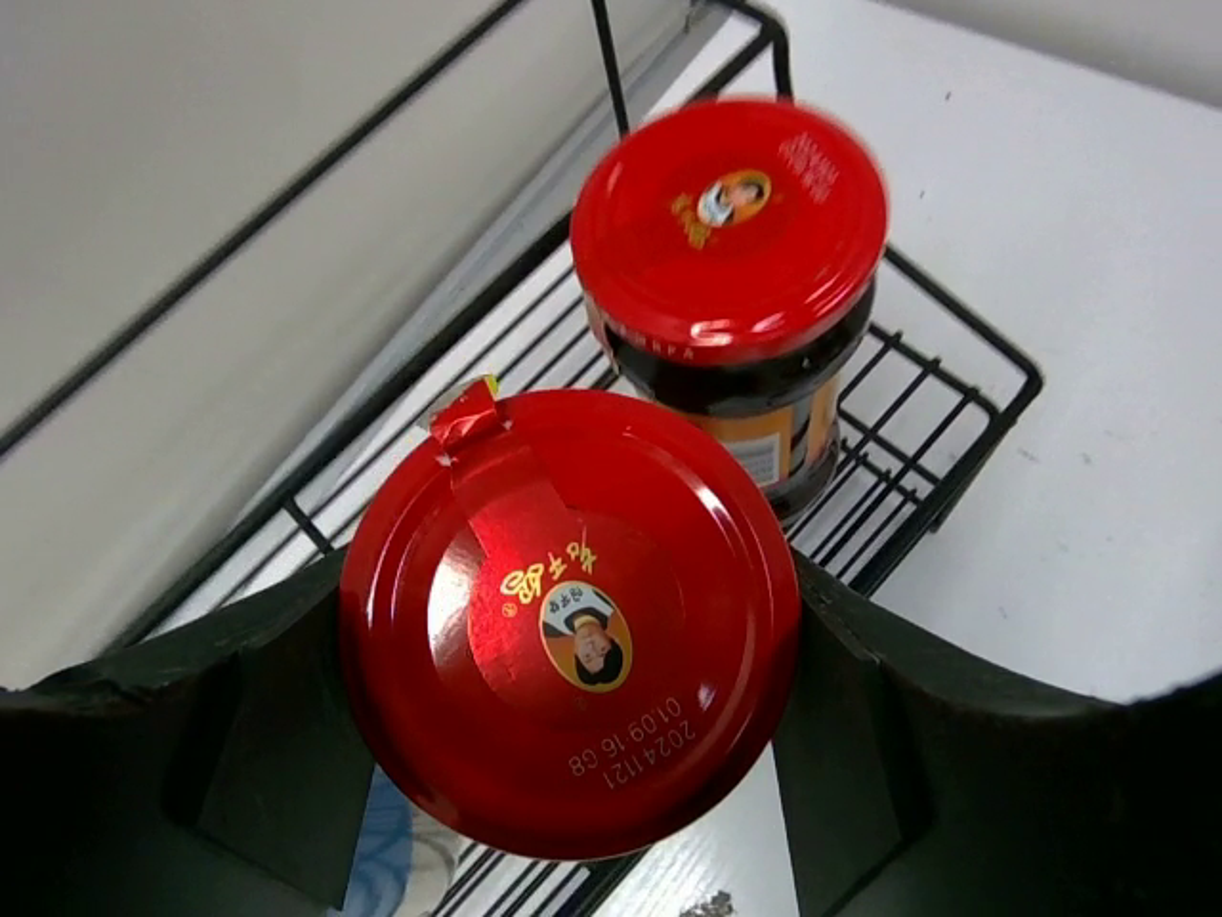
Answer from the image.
Q1. Any idea how wide the red lid located at (x=569, y=612) is?
A1. I'd put it at 66 mm.

Q2. The red lid located at (x=569, y=612) and the rack: which is further from the camera?
A2. The rack, by depth.

